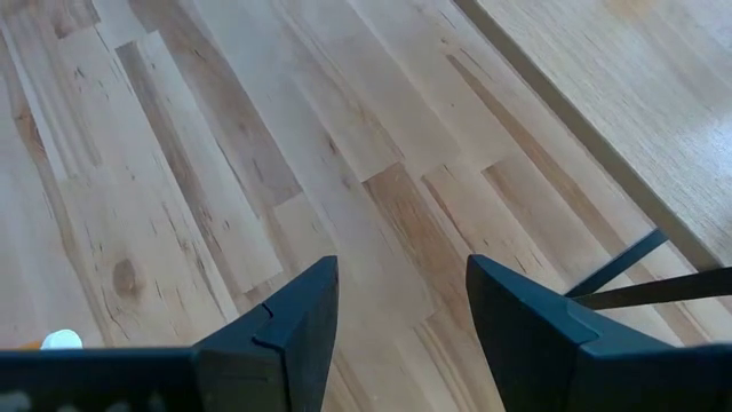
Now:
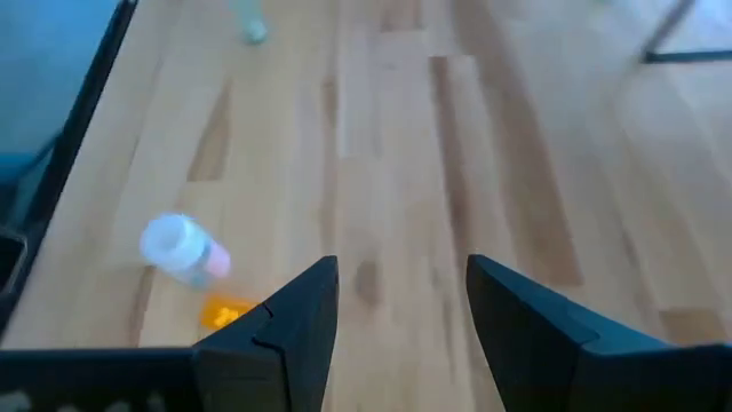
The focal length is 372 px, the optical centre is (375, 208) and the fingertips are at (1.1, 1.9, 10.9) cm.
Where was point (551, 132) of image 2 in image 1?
[240, 68]
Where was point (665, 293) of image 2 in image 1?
[362, 167]
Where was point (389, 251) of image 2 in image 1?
[137, 242]
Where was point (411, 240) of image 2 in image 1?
[152, 224]
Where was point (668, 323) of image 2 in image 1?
[370, 188]
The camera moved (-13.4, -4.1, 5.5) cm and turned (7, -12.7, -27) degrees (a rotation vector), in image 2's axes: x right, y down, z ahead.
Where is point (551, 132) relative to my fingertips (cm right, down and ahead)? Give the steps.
Match in image 1: (240, 68)
Lens distortion: small
Corrected for the turn = (240, 68) rotated by (-7, 12.7, 27) degrees = (390, 97)
Parallax in x = 390 - 551 = -161 px
Pixels from centre = 390 - 375 = 15 px
Depth = (focal length * move right - pixels from centre * move ahead) / parallax = (372 * (-13.4) - 15 * 5.5) / (-161) = (-4984.8 - 82.5) / (-161) = -5067.3 / (-161) = 31.5 cm
Right of the camera ≈ 15.0 cm
Down from the camera ≈ -6.5 cm
From the fingertips = (right, down, depth) - fingertips = (15.0, -6.5, 31.5) - (1.1, 1.9, 10.9) = (13.9, -8.4, 20.6) cm
Between the fingers? no
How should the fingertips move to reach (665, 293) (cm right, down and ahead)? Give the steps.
Match in image 1: (362, 167)
Lens distortion: small
Corrected for the turn = (362, 167) rotated by (-7, 12.7, 27) degrees = (452, 229)
Parallax in x = 452 - 665 = -213 px
Pixels from centre = 452 - 375 = 77 px
Depth = (focal length * move right - pixels from centre * move ahead) / parallax = (372 * (-13.4) - 77 * 5.5) / (-213) = (-4984.8 - 423.5) / (-213) = -5408.3 / (-213) = 25.4 cm
Right of the camera ≈ 20.1 cm
Down from the camera ≈ 5.9 cm
From the fingertips = (right, down, depth) - fingertips = (20.1, 5.9, 25.4) - (1.1, 1.9, 10.9) = (19.0, 4.0, 14.5) cm
Between the fingers? no
